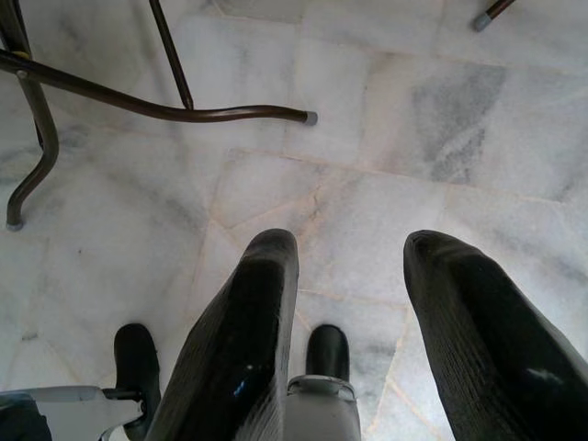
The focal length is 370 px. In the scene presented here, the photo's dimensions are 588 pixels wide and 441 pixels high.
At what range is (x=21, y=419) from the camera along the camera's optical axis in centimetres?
33.6

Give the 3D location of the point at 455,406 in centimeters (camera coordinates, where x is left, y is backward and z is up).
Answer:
(-3.1, -7.2, -3.7)

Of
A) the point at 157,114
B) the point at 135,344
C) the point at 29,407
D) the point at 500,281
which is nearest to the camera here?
the point at 500,281

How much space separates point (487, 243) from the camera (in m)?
0.653

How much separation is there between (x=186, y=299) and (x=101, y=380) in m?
0.209

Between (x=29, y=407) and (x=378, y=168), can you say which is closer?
(x=29, y=407)

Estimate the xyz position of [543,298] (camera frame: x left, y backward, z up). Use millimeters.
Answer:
(-418, -629, -139)

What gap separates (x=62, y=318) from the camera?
0.698 m

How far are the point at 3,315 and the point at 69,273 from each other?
5.85 inches

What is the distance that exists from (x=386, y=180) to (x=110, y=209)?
53.8 centimetres

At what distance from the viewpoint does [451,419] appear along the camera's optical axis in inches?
2.96

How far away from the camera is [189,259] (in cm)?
69.6

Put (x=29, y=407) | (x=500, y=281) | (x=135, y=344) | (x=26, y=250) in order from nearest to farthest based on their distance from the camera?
(x=500, y=281), (x=29, y=407), (x=135, y=344), (x=26, y=250)

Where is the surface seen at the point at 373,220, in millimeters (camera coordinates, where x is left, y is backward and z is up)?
(-140, -678, -8)

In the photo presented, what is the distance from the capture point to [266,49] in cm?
77.7

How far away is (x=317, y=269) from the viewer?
669mm

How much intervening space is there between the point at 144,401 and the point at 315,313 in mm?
308

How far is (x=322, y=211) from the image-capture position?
69.0 cm

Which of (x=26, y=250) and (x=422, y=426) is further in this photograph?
(x=26, y=250)

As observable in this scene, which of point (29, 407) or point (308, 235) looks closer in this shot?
point (29, 407)

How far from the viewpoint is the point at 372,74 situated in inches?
29.15

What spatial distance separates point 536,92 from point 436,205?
29.4cm

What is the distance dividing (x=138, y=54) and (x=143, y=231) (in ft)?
1.341
